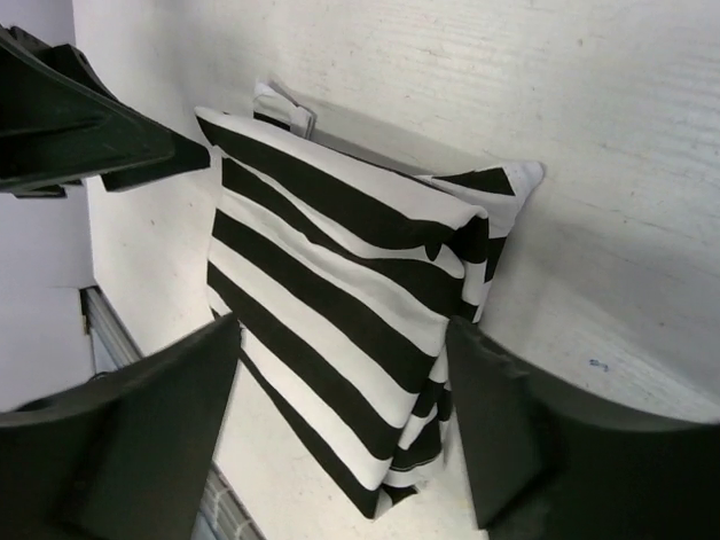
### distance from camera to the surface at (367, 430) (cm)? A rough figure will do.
22

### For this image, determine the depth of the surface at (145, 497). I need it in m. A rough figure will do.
0.09

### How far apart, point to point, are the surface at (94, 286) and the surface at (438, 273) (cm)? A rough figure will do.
79

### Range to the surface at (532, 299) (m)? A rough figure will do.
0.18

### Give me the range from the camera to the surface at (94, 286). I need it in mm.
790

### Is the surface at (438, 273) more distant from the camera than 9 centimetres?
yes

